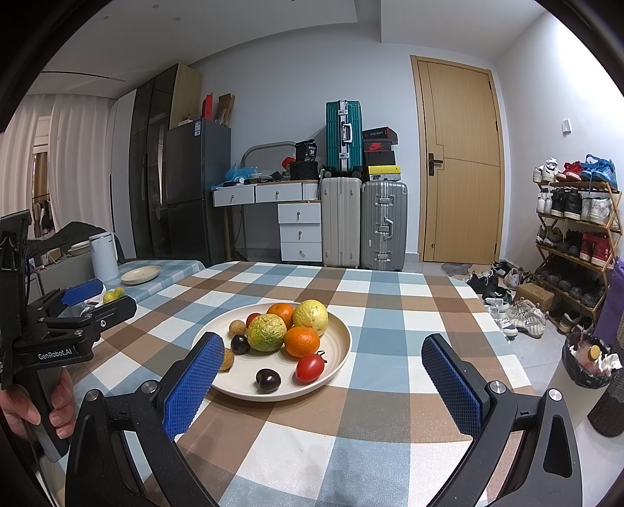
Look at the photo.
Operator: The point at x=177, y=231 and the empty cream plate at x=140, y=274: which is further from the camera?
Robot: The point at x=177, y=231 lies farther out.
Operator: Range to the point at x=254, y=421, in meters?
Robot: 0.19 metres, roughly.
Operator: Does the point at x=270, y=301 lie farther from the camera than the point at x=429, y=149? Return a boolean.
Robot: false
Operator: Would you say the point at x=489, y=151 sits under 0.8 metres away from the camera? Return a boolean.
Robot: false
Operator: Can you estimate how far the point at x=270, y=301 is from the empty cream plate at x=140, y=274, in meters?
Robot: About 0.78 metres, straight-line.
Operator: Depth to the point at x=335, y=171, please. I need it in meters.
Robot: It's about 1.75 metres away.
